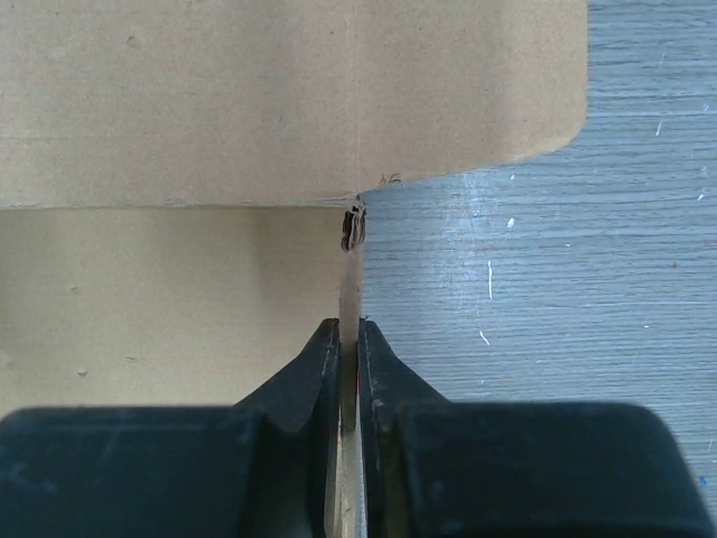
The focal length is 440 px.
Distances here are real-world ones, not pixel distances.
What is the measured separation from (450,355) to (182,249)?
12.1 centimetres

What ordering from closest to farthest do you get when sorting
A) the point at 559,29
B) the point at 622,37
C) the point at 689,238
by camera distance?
the point at 559,29 → the point at 622,37 → the point at 689,238

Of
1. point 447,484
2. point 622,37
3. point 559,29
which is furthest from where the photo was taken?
point 622,37

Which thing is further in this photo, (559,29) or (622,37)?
(622,37)

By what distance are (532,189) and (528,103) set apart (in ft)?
0.250

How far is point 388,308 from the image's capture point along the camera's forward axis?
0.184 meters

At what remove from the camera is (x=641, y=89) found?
0.158 m

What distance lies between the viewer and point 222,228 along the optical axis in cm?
16.8

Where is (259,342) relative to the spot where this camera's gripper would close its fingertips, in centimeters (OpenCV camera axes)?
(-3.7, 1.1, 3.7)

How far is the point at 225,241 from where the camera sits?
0.171 meters

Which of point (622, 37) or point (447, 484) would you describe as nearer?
point (447, 484)

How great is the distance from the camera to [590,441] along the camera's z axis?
0.106 ft

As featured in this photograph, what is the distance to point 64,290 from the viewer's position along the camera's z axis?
0.574 feet

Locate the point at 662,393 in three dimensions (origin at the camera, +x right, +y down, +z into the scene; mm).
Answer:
(146, 56, 204)

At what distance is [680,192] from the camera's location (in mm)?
172

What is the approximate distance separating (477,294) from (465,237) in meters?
0.026

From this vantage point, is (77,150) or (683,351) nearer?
(77,150)

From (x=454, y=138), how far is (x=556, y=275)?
0.105 m

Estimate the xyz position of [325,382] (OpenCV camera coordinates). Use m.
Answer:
(-0.006, 0.025, 0.100)

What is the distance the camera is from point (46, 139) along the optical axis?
4.33 inches

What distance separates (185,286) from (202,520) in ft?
0.504

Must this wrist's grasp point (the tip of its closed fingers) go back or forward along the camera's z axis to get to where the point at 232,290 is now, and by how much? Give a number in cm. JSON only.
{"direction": "forward", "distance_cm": 2.8}

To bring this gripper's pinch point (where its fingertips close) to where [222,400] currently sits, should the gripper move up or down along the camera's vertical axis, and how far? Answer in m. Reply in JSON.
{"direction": "down", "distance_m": 0.039}

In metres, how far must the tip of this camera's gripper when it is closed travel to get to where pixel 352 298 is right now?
0.017

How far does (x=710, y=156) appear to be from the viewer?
0.167 m

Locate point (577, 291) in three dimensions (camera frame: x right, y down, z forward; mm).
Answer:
(95, 8, 185)

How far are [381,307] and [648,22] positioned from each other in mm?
139
